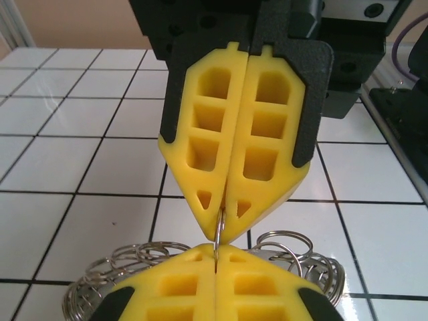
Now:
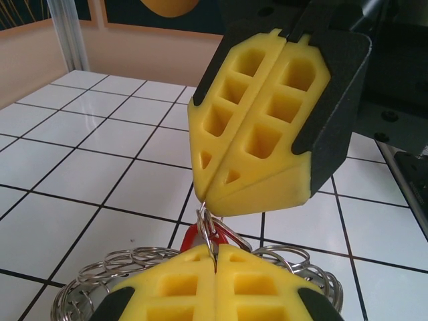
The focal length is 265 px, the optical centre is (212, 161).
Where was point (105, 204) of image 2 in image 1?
[79, 190]
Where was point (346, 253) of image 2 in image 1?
[331, 198]
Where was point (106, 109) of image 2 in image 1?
[62, 88]
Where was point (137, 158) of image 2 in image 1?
[105, 136]
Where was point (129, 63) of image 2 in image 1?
[79, 32]
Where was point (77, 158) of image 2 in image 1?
[40, 146]
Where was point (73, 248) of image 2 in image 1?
[52, 242]
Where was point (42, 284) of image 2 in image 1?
[26, 284]
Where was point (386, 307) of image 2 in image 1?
[372, 244]
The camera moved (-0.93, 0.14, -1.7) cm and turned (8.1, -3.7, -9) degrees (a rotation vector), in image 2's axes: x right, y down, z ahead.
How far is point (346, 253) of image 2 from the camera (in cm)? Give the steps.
Match in image 1: (331, 198)
Lens distortion: small
Corrected for the turn = (331, 198) rotated by (-8.1, 3.7, 9) degrees = (346, 260)
Shift in y = 260 - 253 = 7 px, too small to triangulate
Depth ≈ 29.8 cm
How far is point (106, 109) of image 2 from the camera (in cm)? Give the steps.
Match in image 1: (62, 88)
Lens distortion: small
Corrected for the turn = (62, 88) rotated by (-8.1, 3.7, 9) degrees = (98, 109)
Shift in x = 98 - 106 = -8 px, too small to triangulate
Depth ≈ 52.1 cm
